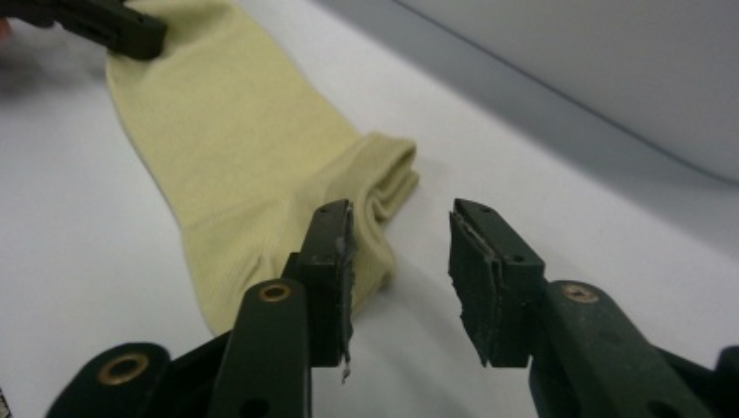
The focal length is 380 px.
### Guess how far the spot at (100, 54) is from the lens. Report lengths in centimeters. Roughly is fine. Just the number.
21

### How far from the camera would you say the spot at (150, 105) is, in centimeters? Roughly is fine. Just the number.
18

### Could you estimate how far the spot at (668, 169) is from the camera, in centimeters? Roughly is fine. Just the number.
15

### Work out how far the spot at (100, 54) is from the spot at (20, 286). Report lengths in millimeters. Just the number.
130

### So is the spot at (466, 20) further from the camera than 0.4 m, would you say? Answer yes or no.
no

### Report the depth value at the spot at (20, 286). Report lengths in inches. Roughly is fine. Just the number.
6

